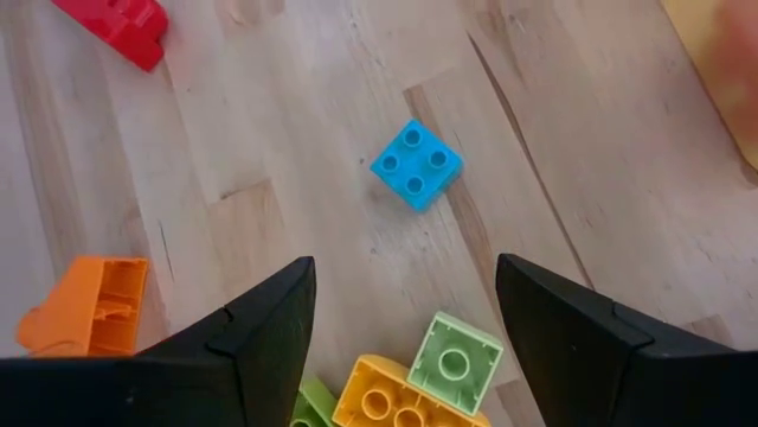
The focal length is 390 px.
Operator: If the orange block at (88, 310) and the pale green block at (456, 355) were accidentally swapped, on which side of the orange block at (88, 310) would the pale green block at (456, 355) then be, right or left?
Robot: left
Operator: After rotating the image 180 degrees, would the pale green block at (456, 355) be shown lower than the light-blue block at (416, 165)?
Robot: no
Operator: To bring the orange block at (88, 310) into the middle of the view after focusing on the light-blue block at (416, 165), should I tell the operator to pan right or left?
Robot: left
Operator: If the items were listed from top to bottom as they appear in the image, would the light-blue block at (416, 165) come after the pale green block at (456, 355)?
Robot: no
